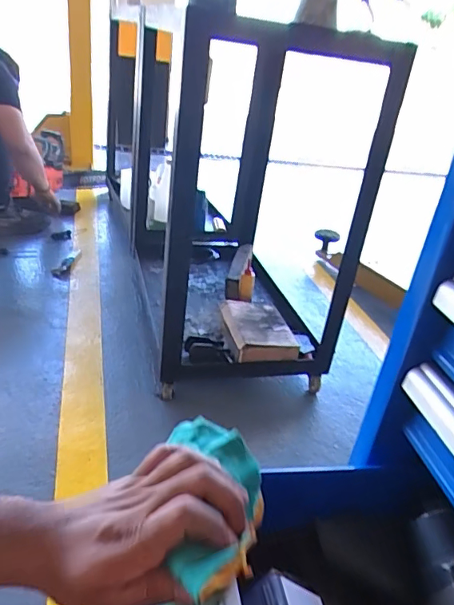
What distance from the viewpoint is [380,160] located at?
1.163 metres

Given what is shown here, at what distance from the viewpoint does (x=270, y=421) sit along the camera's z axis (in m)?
1.494

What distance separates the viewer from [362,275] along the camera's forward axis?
2.372 meters

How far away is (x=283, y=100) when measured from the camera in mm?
2007

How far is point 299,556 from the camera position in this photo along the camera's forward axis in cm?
46.4

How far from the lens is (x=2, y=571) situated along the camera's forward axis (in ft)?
1.051

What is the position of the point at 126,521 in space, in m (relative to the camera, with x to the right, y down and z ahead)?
(-0.065, 0.142, 0.320)

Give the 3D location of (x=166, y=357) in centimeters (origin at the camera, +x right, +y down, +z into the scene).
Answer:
(-15.3, 14.2, 128.4)

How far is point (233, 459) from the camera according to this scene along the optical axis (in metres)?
0.393

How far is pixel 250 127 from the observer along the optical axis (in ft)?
7.159

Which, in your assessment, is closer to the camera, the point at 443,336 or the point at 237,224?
the point at 443,336

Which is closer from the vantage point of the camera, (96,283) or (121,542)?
(121,542)

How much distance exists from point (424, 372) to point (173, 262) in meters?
0.892

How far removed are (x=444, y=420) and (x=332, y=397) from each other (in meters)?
1.066

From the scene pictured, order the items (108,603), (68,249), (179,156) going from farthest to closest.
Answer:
(68,249)
(179,156)
(108,603)

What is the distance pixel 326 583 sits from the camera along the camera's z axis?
44.7 centimetres

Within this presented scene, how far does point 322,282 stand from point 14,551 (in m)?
2.396

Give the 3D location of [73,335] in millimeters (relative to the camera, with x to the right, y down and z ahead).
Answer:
(-473, 104, 1566)

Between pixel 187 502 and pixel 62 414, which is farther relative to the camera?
pixel 62 414

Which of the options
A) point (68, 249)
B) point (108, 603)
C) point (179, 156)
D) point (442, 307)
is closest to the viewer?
point (108, 603)

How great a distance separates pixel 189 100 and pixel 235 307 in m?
0.657

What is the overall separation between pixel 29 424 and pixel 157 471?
935 millimetres

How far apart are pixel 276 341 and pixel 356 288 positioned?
47.04 inches
